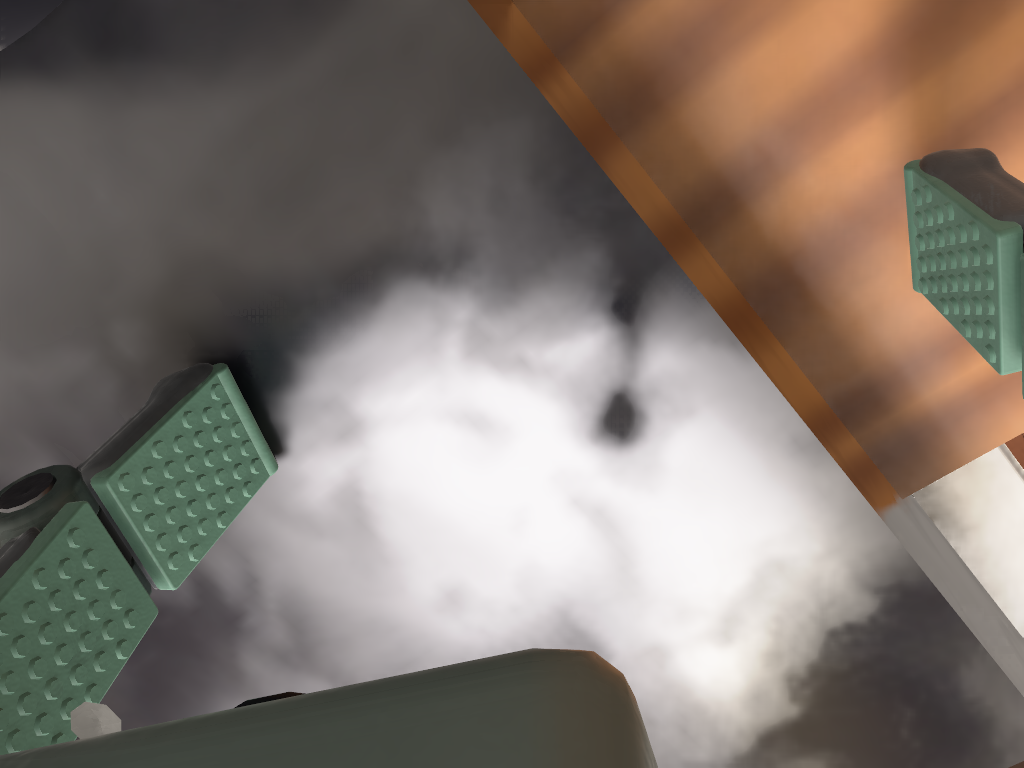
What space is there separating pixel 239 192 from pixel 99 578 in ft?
0.22

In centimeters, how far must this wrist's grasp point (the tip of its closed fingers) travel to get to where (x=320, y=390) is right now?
4.2

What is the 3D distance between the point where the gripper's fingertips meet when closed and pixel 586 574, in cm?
5.2

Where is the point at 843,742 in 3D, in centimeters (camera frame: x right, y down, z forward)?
(7.0, 7.6, 19.5)

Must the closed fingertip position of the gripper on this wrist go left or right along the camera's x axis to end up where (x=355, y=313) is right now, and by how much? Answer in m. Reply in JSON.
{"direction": "left", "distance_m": 0.032}

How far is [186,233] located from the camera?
16.2 cm

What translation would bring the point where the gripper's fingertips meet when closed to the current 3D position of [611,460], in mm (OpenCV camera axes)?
(15, 25, 0)

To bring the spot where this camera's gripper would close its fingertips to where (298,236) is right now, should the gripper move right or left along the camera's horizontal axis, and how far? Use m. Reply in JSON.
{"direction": "left", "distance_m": 0.041}

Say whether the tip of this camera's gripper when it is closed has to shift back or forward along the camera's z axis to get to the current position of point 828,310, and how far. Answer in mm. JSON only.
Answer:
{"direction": "forward", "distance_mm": 24}

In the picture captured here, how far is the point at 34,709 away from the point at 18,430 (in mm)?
79

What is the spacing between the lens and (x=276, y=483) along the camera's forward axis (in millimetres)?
183

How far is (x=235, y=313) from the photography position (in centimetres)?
16.8

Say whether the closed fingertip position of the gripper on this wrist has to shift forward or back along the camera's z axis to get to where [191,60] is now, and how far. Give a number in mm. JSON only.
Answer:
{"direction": "back", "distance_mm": 23}

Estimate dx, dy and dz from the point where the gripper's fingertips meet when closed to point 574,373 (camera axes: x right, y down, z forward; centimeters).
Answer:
(0.7, 0.9, -0.7)

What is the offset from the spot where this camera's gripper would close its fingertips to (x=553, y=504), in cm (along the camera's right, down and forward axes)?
(0.4, 3.4, 0.6)

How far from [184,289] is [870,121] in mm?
133

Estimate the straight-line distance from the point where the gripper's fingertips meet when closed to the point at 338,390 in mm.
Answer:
38

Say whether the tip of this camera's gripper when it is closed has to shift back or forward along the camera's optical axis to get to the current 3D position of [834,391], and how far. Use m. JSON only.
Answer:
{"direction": "forward", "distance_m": 0.032}

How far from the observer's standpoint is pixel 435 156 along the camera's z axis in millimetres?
151

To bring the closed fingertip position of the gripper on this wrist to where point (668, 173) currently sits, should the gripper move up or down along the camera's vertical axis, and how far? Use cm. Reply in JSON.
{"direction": "up", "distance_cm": 3.2}
